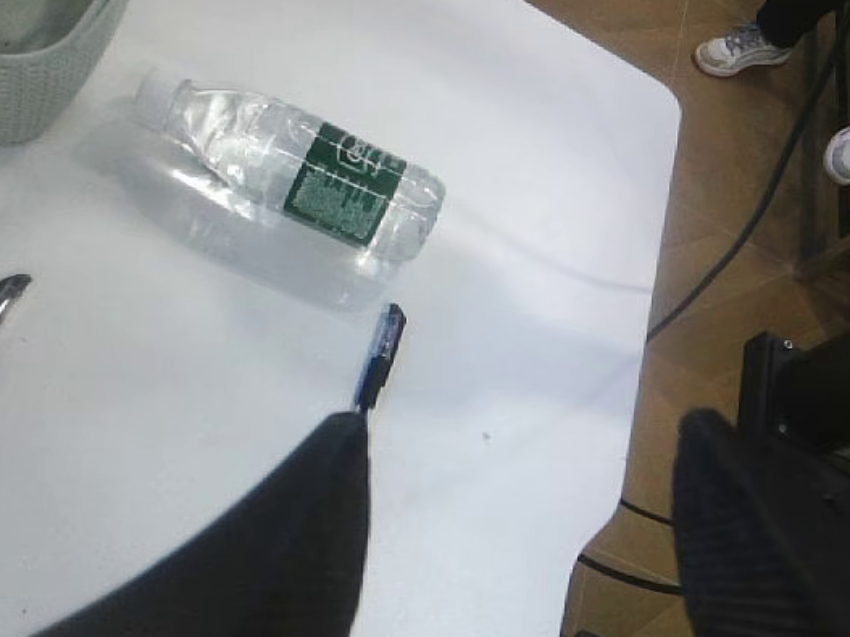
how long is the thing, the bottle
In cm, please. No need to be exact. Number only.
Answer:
17
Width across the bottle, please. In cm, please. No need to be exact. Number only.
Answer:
6
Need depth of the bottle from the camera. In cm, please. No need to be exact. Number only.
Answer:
45
